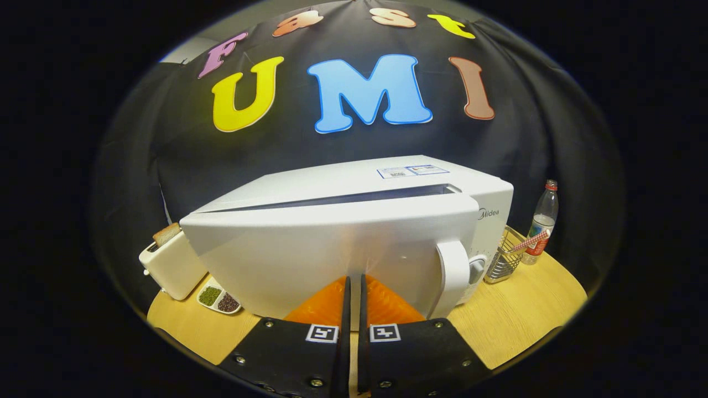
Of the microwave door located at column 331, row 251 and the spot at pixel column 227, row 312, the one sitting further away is the spot at pixel column 227, row 312.
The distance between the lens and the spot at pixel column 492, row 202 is 5.1 inches.
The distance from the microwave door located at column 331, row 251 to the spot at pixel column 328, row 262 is 0.5 inches.
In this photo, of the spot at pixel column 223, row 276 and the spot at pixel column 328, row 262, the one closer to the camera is the spot at pixel column 328, row 262.
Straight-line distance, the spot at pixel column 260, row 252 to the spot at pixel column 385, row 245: 4.2 inches.
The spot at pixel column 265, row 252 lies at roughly 5.3 inches from the camera.
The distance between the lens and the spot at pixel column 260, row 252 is 5.4 inches.
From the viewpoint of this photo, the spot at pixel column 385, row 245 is 4.9 inches away.
